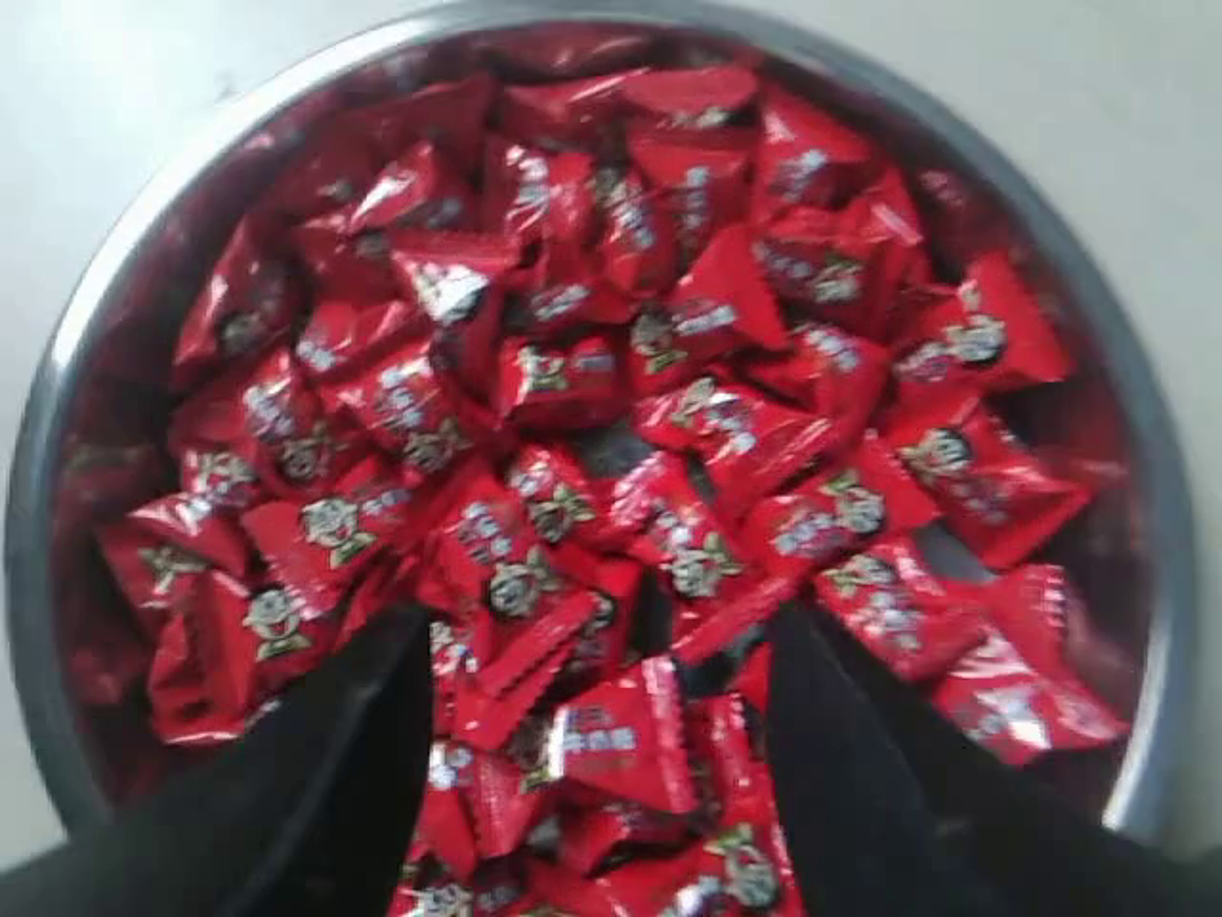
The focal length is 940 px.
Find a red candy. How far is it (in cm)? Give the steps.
Pixel: (1003, 501)
Endpoints: (914, 411), (1047, 537)
Size in the image = sqrt((1047 - 914)^2 + (537 - 411)^2) = 183 px
Real size: about 3.8 cm
Distance from the camera = focal length * real size / size in the image = 940 * 3.8 / 183 = 19.5 cm
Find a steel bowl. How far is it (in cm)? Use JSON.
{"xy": [90, 463], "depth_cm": 19.8}
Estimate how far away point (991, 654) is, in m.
0.188
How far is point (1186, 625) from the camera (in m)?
0.176
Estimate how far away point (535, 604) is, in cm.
19.0
